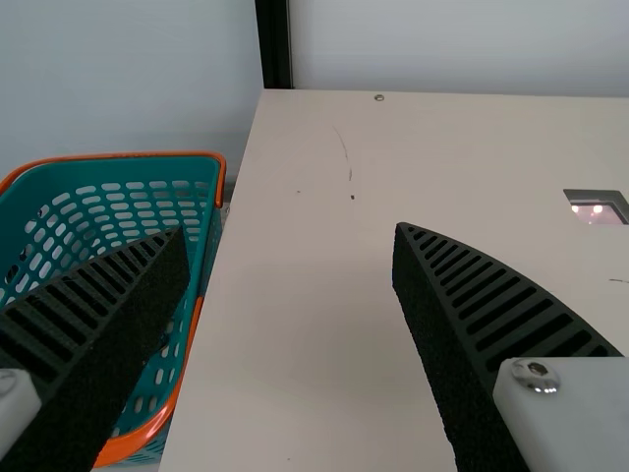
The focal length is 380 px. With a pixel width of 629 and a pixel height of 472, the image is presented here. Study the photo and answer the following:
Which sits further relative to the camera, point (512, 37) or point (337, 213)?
point (512, 37)

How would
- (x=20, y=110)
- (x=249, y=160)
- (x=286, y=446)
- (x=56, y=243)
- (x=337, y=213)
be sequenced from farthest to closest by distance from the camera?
1. (x=20, y=110)
2. (x=56, y=243)
3. (x=249, y=160)
4. (x=337, y=213)
5. (x=286, y=446)

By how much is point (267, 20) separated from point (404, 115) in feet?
0.714

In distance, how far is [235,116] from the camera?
646mm

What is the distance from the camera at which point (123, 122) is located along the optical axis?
66.4cm

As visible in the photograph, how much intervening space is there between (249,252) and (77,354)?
28.8cm

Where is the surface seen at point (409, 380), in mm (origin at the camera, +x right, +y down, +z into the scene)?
(71, 113, 288)

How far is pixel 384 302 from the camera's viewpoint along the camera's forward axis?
13.01 inches

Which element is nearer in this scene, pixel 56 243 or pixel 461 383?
pixel 461 383

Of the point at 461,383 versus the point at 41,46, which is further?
the point at 41,46

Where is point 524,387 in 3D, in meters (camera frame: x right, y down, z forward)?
(0.036, 0.027, 0.065)

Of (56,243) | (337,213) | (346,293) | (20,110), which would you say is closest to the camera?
(346,293)

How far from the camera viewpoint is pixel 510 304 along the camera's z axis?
0.089 m

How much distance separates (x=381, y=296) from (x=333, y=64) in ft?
1.294

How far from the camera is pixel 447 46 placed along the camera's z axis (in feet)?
1.813

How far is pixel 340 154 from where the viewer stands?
0.459 m

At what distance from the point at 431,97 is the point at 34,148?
0.716 metres

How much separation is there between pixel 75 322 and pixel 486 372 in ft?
0.287

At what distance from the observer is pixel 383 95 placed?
0.545 meters

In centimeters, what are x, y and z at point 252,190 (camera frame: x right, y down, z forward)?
(-6.8, -4.3, 41.9)

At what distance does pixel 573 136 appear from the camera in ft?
1.601

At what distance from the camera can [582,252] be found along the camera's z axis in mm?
367

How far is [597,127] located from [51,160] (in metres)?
0.729
